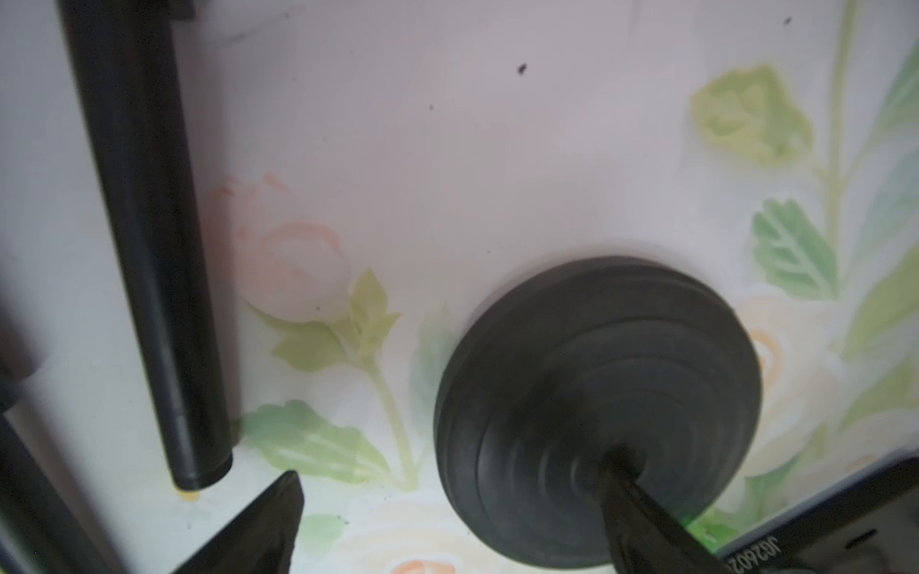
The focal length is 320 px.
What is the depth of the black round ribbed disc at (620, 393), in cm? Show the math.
Physical span: about 11.1 cm
Edges: (442, 484), (745, 331)
Span in the image = sqrt((745 - 442)^2 + (484 - 331)^2) = 339 px
Depth = focal length * physical span / span in the image = 320 * 11.1 / 339 = 10.5 cm
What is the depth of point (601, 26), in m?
0.079
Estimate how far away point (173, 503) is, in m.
0.111
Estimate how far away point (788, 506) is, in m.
0.143
